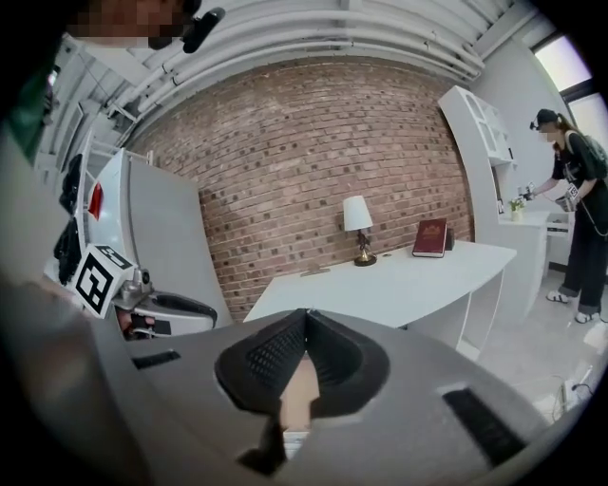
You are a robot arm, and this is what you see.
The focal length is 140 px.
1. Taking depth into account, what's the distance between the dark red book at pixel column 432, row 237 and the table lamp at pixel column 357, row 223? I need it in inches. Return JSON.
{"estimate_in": 15.9}
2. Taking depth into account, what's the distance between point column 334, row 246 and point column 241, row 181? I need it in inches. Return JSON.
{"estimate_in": 29.3}
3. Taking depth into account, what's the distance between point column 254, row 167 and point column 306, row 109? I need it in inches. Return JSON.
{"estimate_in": 22.4}
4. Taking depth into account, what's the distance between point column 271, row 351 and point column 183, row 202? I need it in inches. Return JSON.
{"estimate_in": 37.5}
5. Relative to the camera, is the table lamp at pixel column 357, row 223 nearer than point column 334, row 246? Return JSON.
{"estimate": true}
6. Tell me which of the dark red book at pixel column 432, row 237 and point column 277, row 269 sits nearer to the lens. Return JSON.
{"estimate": "dark red book at pixel column 432, row 237"}
